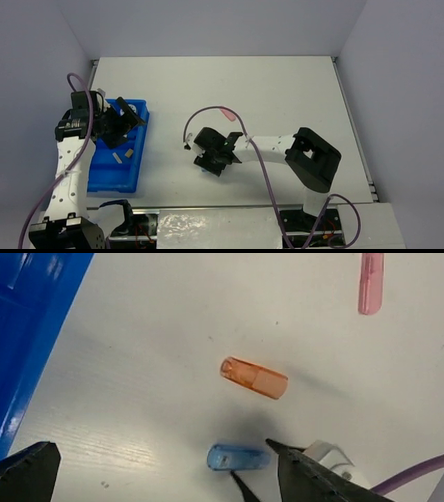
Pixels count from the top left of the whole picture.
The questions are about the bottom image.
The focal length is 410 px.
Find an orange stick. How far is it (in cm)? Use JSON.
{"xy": [255, 377], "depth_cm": 39.4}
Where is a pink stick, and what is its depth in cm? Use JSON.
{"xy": [370, 273], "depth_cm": 42.6}
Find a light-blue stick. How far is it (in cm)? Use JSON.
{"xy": [236, 457], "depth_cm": 42.9}
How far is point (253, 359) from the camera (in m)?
0.398
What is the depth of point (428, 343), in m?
0.560
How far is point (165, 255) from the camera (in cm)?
30.8
